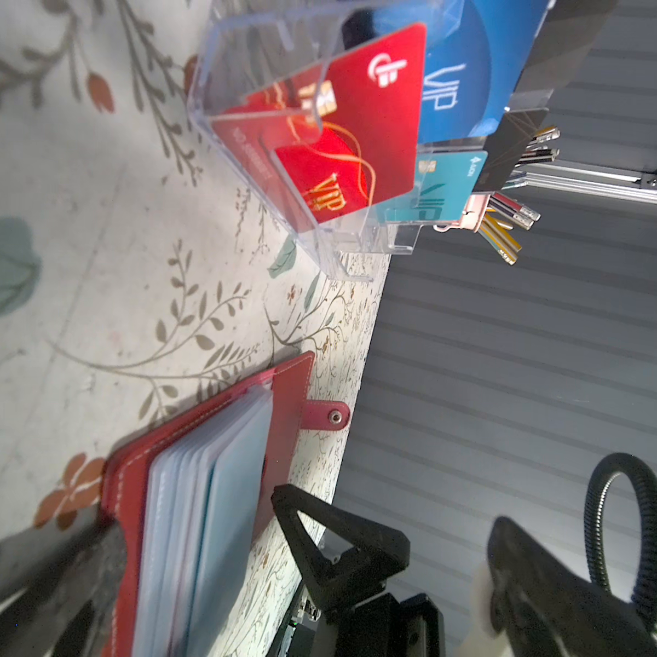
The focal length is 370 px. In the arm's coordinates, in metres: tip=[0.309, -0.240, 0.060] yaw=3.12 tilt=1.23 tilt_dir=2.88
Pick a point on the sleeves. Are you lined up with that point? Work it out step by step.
Sleeves: pixel (198, 512)
Where the gripper would land if it went straight down: (181, 495)
Offset right in the image ~ 0.001 m
Offset up in the image ~ -0.009 m
Image right, in the arm's axes = (cos(yaw), sin(yaw)) = (cos(3.12), sin(3.12)) = (-1.000, 0.022)
Image up, in the arm's axes = (-sin(yaw), cos(yaw)) = (-0.022, -1.000)
Move = offset right * image right + offset up * image up = 0.001 * (-1.000, 0.022) + (-0.009) * (-0.022, -1.000) = (-0.001, 0.009) m
Goal = tip + move = (0.309, -0.240) + (-0.001, 0.009) = (0.308, -0.231) m
Length of the move = sqrt((-0.001)**2 + 0.009**2) = 0.009 m
Lined up (within 0.02 m)? 0.009 < 0.02, so yes
